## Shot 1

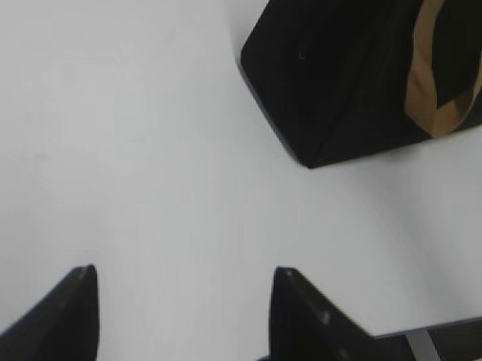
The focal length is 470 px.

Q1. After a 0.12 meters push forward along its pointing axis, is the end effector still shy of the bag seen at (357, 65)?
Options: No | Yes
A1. Yes

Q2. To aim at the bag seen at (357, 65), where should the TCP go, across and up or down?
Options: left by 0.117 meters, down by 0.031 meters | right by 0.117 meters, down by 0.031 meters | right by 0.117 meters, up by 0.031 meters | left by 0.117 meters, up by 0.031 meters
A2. right by 0.117 meters, up by 0.031 meters

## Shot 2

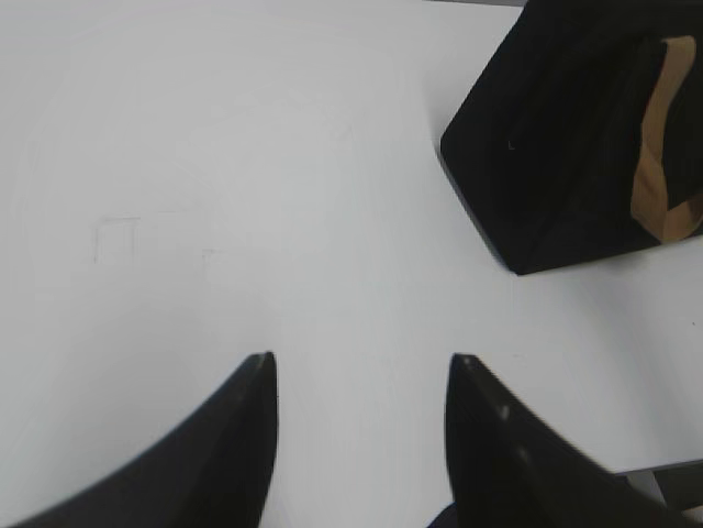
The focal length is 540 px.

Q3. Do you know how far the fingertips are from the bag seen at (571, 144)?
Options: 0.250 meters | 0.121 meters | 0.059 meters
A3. 0.250 meters

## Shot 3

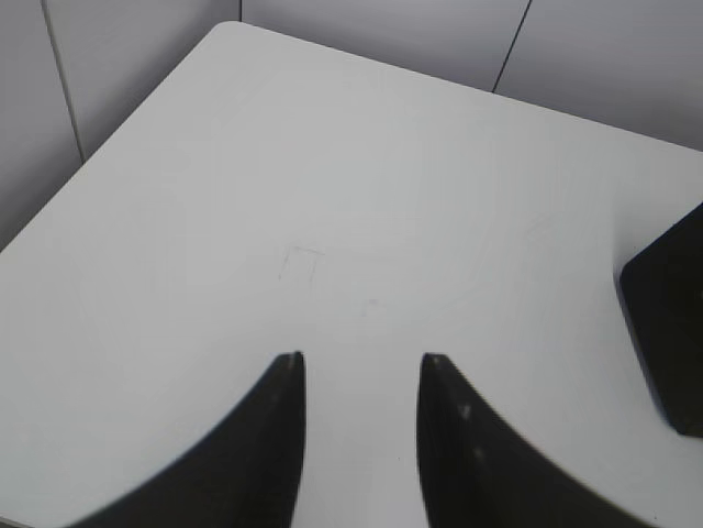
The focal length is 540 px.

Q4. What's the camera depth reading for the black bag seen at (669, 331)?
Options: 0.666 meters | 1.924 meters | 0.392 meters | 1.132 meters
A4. 0.392 meters

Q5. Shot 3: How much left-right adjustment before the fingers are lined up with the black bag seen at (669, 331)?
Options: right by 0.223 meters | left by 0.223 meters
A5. right by 0.223 meters

